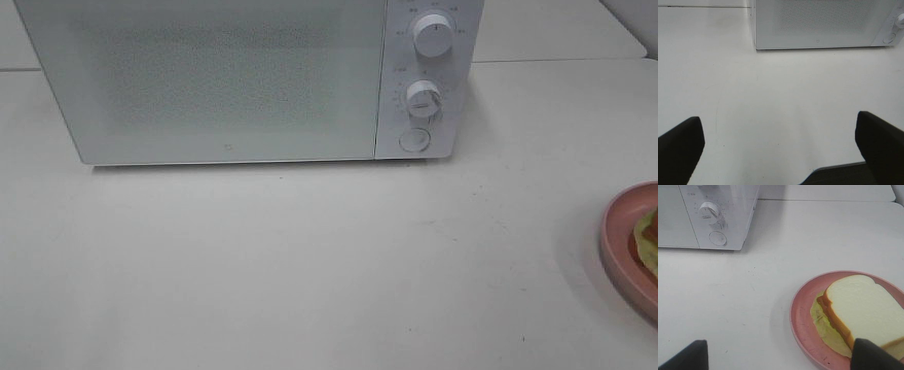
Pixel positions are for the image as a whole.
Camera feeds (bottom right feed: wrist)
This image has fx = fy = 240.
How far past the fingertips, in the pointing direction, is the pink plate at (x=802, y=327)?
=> 0.254m
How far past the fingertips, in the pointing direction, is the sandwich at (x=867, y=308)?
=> 0.236m
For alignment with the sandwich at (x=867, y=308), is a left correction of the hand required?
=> no
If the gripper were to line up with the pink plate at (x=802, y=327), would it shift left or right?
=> right
